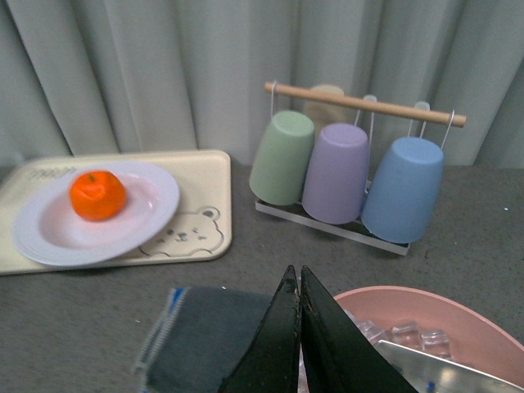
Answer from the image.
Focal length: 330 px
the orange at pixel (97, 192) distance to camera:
44.3 cm.
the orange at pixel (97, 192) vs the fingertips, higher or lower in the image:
Higher.
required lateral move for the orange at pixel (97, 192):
Left.
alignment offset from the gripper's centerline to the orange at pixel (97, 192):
Left by 23.5 cm; down by 14.3 cm.
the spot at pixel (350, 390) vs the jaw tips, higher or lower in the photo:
Lower.
